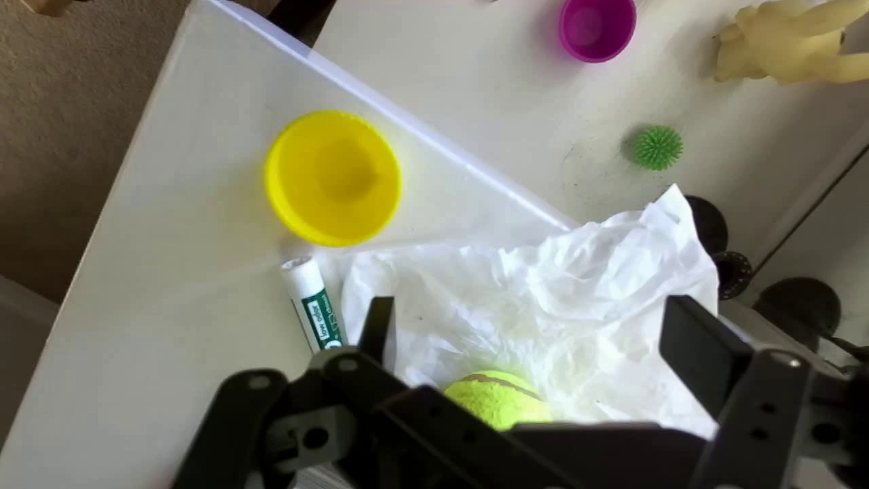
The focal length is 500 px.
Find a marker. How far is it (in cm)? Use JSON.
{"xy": [313, 306], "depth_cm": 25.5}
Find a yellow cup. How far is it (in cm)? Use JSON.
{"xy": [333, 178], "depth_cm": 24.5}
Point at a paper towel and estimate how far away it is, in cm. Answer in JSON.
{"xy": [577, 278], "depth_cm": 26.4}
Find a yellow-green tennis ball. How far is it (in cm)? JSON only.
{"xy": [499, 401], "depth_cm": 24.6}
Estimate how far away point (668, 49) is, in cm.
42.5
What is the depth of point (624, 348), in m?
0.28
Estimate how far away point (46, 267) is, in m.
1.33
